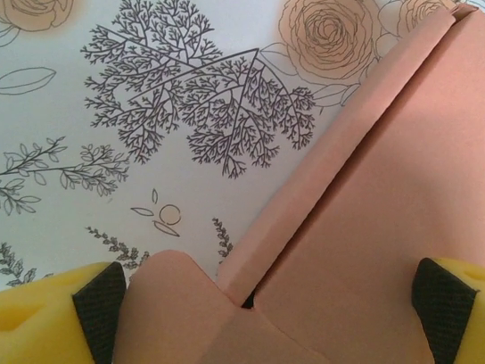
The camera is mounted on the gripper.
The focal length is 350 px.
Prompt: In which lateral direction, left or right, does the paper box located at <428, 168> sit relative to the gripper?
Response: right

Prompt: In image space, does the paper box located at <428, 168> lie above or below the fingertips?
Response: above

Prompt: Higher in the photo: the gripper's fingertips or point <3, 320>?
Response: the gripper's fingertips

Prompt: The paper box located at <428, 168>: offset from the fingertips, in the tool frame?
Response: right by 4.3 cm; up by 2.6 cm; forward by 1.4 cm

